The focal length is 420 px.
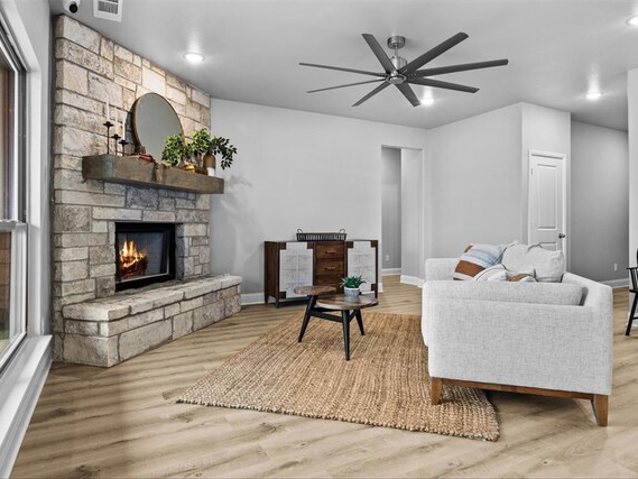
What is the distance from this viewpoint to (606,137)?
6.83 metres

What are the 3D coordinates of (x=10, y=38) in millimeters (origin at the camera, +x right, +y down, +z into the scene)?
(-1633, -1063, 2216)

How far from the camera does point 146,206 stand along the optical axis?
393 centimetres

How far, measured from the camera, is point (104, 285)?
136 inches

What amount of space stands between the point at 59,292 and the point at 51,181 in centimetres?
81

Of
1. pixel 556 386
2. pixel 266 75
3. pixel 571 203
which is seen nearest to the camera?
pixel 556 386

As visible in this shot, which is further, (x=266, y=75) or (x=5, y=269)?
(x=266, y=75)

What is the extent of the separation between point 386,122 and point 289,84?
7.15 ft

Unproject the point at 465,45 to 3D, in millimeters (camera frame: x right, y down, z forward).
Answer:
(1273, -1683, 3701)

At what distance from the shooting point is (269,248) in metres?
5.33

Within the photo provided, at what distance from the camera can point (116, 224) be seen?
368 centimetres

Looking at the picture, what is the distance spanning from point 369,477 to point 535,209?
490 centimetres

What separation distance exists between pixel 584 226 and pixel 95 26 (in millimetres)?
6905

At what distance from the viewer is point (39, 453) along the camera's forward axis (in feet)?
5.91

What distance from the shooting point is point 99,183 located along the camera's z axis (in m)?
3.39

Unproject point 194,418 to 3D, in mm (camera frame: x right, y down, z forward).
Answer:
(-636, 916, 2153)

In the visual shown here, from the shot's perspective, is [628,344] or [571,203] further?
[571,203]

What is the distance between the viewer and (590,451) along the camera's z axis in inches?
74.1

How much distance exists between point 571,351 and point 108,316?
9.32 feet

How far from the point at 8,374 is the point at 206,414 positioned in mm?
1029

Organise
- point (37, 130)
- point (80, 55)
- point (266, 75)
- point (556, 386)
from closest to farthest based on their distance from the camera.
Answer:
point (556, 386), point (37, 130), point (80, 55), point (266, 75)

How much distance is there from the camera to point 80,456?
1795mm
